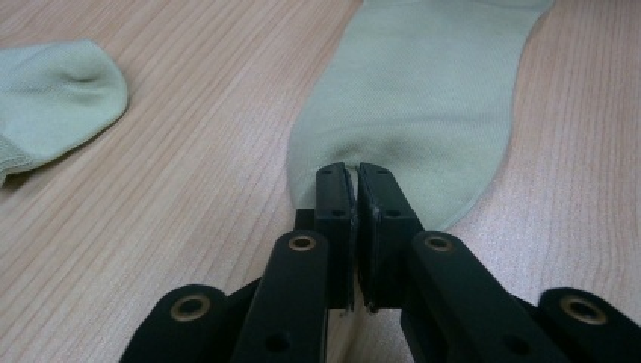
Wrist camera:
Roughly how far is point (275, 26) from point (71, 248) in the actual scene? 0.129 m
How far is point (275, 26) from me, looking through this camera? 0.163 m
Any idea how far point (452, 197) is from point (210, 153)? 0.089 m
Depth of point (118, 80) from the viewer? 0.138 m
